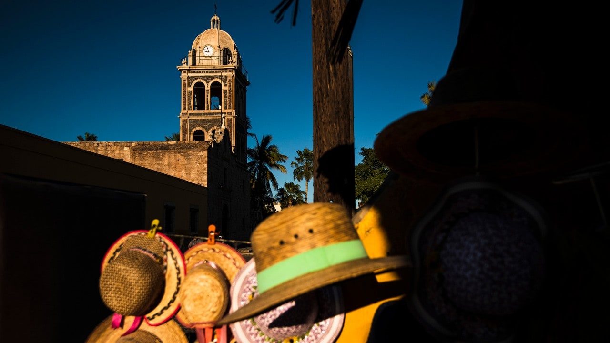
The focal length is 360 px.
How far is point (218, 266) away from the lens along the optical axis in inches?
97.4

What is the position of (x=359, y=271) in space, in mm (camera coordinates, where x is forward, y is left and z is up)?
(1237, -185, -340)

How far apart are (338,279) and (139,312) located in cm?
171

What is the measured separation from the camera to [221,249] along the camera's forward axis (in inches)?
101

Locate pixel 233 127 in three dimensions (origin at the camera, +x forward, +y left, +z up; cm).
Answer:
(2917, 570, 349)

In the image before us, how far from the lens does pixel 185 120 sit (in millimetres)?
29641

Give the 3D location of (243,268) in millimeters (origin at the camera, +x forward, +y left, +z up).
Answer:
(2043, 343, -546)

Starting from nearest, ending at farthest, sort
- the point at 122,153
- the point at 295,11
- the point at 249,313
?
the point at 249,313, the point at 295,11, the point at 122,153

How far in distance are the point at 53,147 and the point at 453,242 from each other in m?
8.94

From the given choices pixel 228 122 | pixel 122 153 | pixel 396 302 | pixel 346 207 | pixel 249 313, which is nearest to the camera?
pixel 249 313

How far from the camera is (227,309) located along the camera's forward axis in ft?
6.88

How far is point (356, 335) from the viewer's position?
1919 mm

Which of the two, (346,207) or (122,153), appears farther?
(122,153)

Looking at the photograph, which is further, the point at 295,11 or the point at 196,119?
the point at 196,119

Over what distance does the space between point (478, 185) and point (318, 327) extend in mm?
1069

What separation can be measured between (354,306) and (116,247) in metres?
1.76

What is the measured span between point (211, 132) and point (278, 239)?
2748 cm

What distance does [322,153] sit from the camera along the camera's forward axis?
2463 millimetres

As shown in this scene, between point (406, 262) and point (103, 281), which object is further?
point (103, 281)

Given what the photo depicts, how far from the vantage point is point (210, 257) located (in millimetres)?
2535

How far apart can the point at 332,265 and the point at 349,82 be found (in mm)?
1615

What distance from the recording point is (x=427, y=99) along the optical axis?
2206 cm

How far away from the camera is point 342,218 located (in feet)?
4.65
